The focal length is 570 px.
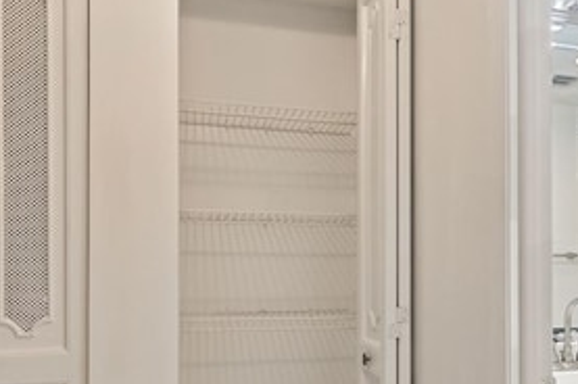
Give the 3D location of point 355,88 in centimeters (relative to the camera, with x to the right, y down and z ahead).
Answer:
(28, -39, 231)

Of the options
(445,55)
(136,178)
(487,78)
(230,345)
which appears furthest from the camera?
(230,345)

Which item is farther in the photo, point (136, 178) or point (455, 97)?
point (136, 178)

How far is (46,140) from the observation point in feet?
5.68

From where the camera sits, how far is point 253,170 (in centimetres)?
222

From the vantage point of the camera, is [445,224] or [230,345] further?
[230,345]

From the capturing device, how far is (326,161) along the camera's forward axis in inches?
88.8

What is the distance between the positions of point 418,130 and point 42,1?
107cm

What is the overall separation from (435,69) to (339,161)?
81 centimetres

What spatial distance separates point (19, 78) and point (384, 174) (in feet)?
3.29

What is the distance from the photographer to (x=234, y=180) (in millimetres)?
2209

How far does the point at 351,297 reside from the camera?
7.20 feet

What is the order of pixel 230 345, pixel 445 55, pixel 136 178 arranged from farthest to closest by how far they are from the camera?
pixel 230 345 > pixel 136 178 > pixel 445 55

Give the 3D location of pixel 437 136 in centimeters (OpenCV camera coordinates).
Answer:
(38, -14, 146)

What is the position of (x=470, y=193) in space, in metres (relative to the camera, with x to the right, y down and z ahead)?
(0.41, 0.00, 1.24)

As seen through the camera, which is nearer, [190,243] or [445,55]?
[445,55]

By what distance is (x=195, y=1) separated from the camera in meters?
2.28

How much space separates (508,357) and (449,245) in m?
0.36

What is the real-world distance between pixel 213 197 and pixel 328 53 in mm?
705

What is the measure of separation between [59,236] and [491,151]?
1175 millimetres

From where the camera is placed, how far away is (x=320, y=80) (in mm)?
2299

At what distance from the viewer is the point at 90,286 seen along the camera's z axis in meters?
1.65

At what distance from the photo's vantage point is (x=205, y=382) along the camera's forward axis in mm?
2080
